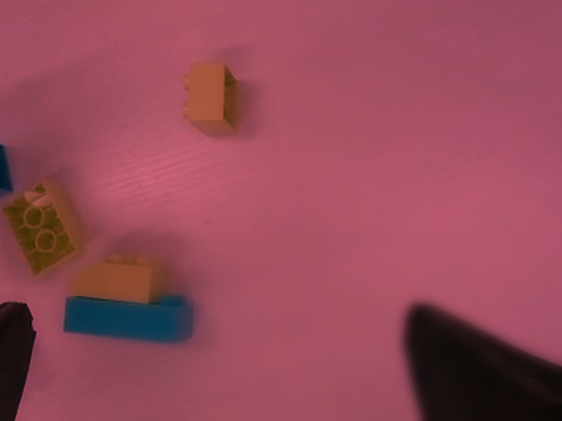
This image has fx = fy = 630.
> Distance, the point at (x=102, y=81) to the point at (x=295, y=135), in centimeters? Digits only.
12.1
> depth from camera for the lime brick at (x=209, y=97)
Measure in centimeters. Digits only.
32.3
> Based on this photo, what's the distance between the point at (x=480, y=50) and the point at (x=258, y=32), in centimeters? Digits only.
11.8
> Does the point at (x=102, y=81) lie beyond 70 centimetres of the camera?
No
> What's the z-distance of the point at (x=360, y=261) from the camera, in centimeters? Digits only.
33.4
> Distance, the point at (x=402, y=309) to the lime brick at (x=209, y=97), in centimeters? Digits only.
14.8
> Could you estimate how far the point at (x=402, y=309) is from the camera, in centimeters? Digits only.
32.8
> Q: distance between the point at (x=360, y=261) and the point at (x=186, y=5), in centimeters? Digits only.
17.8
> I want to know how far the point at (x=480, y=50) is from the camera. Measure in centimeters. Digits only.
33.7
